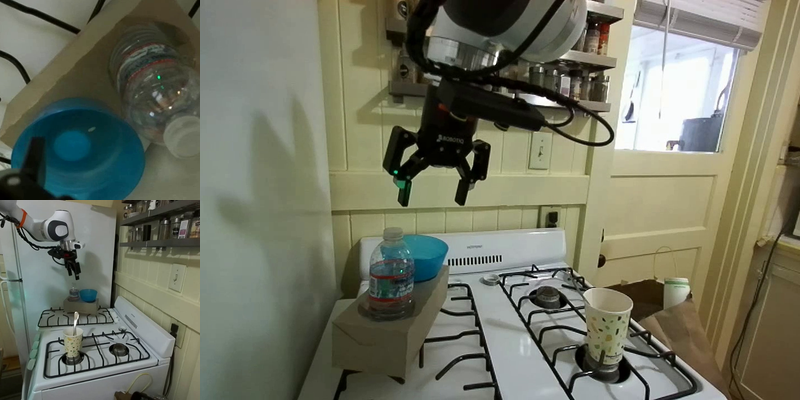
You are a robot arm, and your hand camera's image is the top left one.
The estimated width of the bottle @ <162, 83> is 0.065m.
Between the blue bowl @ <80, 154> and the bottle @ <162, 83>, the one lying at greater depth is the blue bowl.
